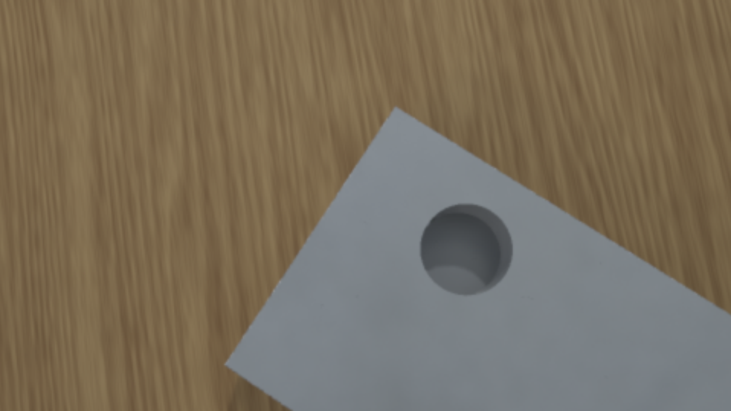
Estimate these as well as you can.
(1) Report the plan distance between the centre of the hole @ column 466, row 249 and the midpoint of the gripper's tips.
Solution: 56 mm.
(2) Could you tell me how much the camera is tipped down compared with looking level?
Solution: 80 degrees.
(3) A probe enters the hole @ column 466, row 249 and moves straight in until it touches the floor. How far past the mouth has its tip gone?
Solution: 20 mm.
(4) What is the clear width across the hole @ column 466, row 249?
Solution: 31 mm.
